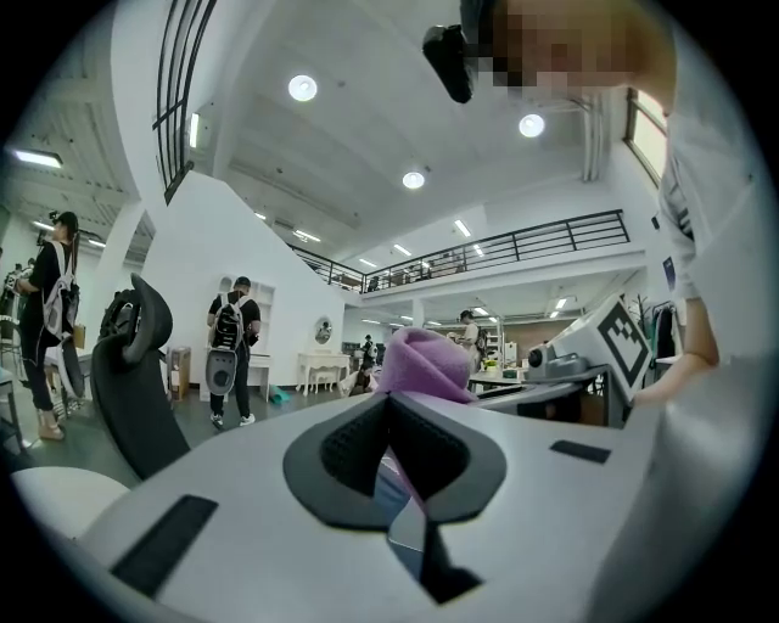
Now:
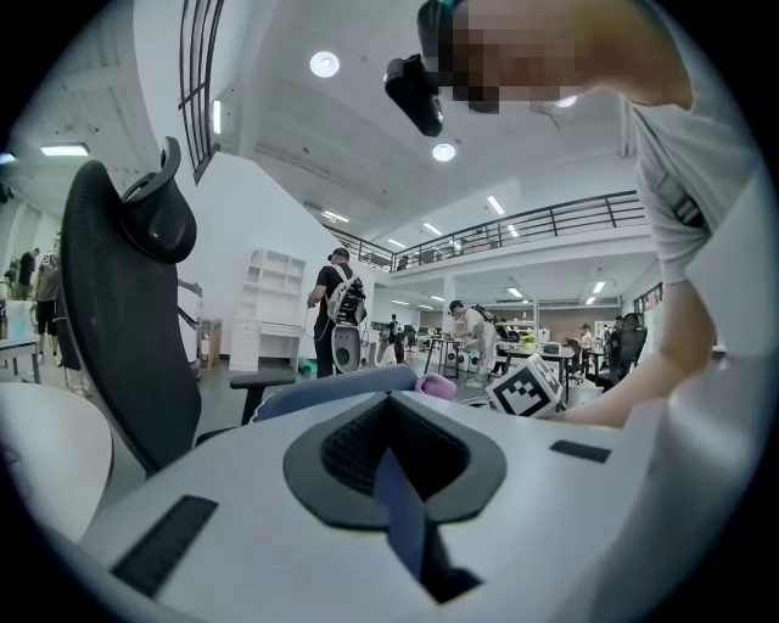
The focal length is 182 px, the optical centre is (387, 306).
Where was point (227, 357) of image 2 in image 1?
[197, 386]
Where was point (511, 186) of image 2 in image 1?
[478, 212]
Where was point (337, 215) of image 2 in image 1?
[309, 235]
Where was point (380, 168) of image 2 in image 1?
[352, 191]
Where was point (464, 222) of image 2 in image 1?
[432, 244]
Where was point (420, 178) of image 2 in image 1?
[391, 202]
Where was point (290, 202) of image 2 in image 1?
[260, 226]
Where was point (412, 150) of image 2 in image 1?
[384, 175]
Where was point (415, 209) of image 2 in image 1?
[386, 231]
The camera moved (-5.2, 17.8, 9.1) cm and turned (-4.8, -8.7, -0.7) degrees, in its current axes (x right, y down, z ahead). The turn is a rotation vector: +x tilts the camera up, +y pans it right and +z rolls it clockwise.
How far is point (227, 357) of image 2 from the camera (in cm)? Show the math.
In image 1: (197, 386)
Lens distortion: too large to triangulate
Estimated depth ≈ 208.7 cm
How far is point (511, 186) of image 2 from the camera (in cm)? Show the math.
In image 1: (478, 212)
Lens distortion: too large to triangulate
Estimated depth ≈ 398.6 cm
